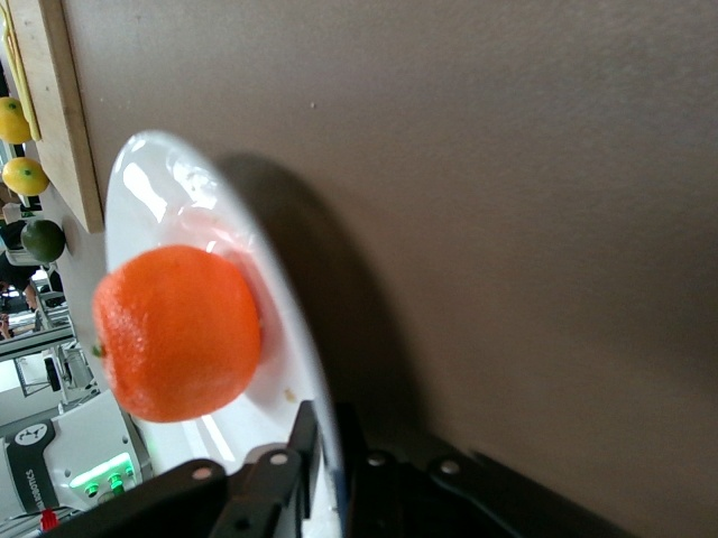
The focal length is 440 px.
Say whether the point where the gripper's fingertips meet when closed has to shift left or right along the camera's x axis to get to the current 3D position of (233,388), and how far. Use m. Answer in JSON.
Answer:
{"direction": "left", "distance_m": 0.039}

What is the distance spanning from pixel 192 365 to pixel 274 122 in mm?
93

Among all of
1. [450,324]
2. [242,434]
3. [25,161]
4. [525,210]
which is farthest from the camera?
[25,161]

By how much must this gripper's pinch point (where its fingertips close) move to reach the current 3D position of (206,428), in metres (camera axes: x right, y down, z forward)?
(-0.077, 0.030, 0.082)

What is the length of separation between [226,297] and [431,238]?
0.292ft

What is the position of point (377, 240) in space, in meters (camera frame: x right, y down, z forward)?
(0.005, -0.009, 0.129)

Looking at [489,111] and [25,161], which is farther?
[25,161]

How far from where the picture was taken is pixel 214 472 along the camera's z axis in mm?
112

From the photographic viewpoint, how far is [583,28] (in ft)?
0.247

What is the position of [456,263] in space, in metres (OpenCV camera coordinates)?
(0.024, -0.002, 0.109)

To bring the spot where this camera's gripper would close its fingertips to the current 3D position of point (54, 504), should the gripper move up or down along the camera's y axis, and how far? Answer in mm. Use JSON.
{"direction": "down", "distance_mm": 271}

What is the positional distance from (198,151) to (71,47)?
11.06 inches

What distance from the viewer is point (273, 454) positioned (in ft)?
0.394

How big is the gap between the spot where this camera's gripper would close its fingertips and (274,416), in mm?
44

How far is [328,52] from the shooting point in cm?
12.7

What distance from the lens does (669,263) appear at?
73mm

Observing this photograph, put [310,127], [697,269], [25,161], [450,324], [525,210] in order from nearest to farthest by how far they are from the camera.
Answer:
[697,269]
[525,210]
[450,324]
[310,127]
[25,161]

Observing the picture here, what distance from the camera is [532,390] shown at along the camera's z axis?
100 mm

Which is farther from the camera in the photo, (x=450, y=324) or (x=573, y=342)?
(x=450, y=324)

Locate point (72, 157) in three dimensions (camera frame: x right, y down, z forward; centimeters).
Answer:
(-28.8, -11.3, 42.9)

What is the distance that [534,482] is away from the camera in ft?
0.347

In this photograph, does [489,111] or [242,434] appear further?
[242,434]

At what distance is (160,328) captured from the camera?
0.150 metres

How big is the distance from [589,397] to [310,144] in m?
0.108

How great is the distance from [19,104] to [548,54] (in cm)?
87.8

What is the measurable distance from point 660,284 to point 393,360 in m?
0.079

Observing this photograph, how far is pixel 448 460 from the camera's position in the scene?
116 mm
